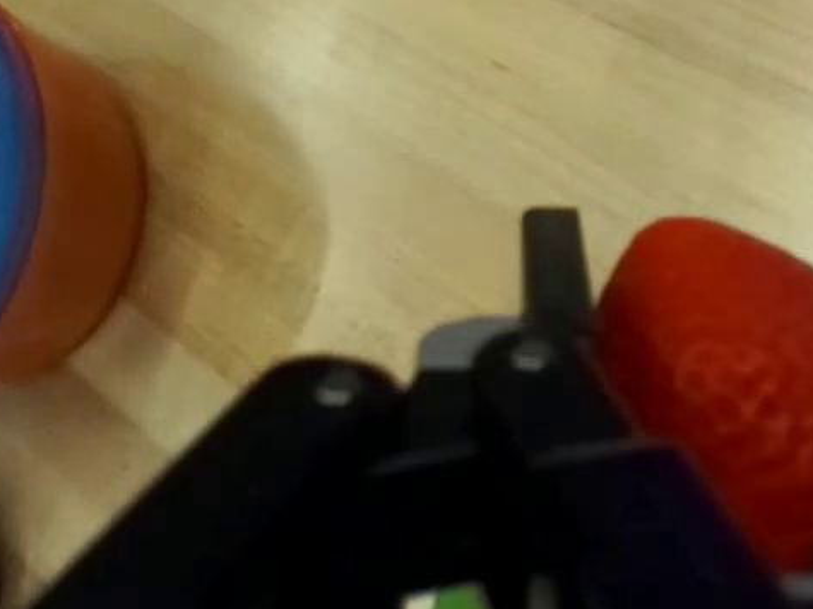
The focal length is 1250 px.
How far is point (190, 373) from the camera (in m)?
0.345
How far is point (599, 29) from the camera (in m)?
0.306
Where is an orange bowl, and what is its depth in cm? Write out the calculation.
Location: (86, 214)
Edge pixels: (11, 382), (71, 51)
Size in pixels = sqrt((71 - 11)^2 + (382 - 51)^2) = 336 px
Physical size ≈ 9.3 cm
Depth = focal length * physical size / size in pixels = 1250 * 9.3 / 336 = 34.6 cm
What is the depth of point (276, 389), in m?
0.117
